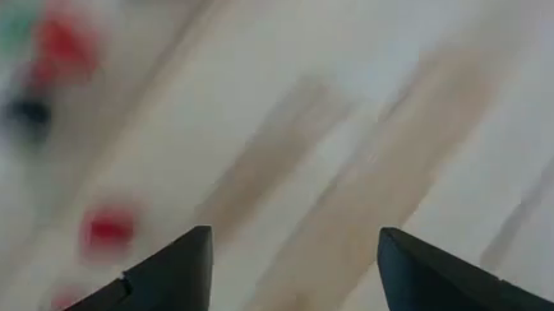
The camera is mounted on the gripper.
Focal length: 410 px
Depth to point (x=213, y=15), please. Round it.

Estimated at 0.20 metres.

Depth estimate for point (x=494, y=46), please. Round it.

That's 0.23 metres.

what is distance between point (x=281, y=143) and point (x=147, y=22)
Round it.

Looks like 0.09 metres.

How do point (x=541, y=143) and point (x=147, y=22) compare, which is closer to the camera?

Point (x=147, y=22) is nearer the lens.

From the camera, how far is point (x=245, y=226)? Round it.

Its depth is about 0.21 metres.

